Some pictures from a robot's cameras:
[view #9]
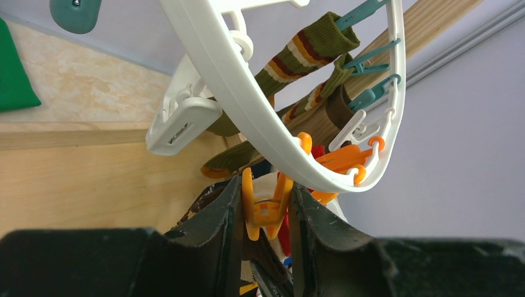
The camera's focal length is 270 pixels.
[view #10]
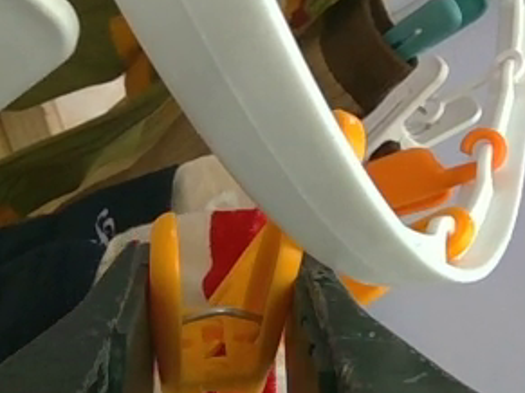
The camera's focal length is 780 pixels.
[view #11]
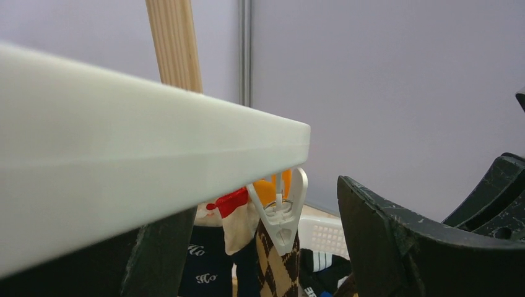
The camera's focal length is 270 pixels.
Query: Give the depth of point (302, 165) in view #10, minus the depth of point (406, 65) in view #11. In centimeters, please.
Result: -48.1
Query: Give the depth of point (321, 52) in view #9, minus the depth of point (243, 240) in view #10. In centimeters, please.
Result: 21.7
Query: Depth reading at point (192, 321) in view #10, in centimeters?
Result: 13.0
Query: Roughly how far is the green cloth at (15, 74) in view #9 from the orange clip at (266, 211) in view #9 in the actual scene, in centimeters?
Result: 48.0
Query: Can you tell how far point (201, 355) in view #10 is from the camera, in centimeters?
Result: 13.1
